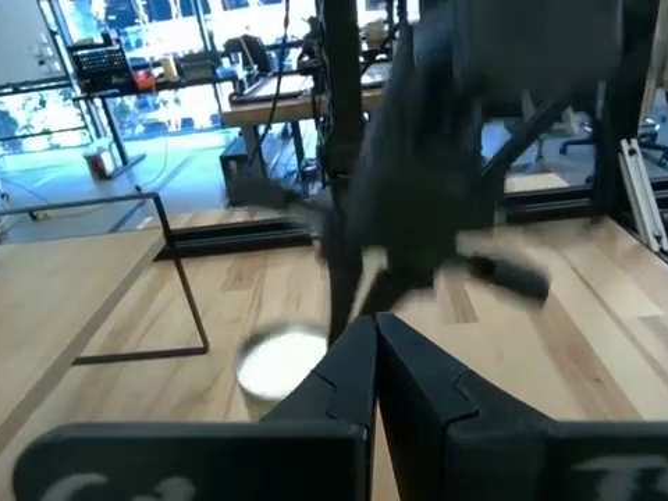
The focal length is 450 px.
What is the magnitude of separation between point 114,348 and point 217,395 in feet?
0.539

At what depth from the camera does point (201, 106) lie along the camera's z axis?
384.1cm

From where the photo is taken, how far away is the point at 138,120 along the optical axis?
12.681 feet

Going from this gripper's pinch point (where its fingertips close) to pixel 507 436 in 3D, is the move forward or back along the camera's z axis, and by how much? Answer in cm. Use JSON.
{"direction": "back", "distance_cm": 6.7}

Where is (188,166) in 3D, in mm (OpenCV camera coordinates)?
(-1203, -694, 3714)

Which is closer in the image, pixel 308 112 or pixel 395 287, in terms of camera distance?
pixel 395 287

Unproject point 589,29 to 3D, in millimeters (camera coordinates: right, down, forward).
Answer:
(92, -79, 162)

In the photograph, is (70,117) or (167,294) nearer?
(167,294)

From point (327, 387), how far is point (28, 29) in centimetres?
499.3

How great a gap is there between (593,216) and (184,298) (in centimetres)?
58.0

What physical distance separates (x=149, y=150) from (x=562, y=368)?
164.47 inches

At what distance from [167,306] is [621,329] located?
0.510 meters

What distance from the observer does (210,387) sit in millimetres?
433

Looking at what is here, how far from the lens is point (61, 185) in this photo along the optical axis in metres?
3.665

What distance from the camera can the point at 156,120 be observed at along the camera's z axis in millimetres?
3878

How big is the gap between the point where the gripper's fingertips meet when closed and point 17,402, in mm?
216

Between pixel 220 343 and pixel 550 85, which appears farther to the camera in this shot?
pixel 220 343

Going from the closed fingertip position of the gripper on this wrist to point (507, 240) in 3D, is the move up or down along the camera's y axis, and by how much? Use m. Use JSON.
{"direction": "up", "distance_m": 0.034}

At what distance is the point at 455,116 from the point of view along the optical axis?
211mm

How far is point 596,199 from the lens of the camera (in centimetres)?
63.8

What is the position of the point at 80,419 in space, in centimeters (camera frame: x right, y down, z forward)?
(-23.8, 15.8, 41.4)

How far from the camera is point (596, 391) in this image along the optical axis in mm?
371

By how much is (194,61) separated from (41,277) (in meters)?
3.571

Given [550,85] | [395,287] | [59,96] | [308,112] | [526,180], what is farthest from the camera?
[59,96]

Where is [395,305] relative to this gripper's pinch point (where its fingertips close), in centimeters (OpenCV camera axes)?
(2.5, 1.0, 14.0)

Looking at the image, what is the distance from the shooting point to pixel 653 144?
3025mm

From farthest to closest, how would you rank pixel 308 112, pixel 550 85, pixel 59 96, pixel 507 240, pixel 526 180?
1. pixel 59 96
2. pixel 308 112
3. pixel 526 180
4. pixel 507 240
5. pixel 550 85
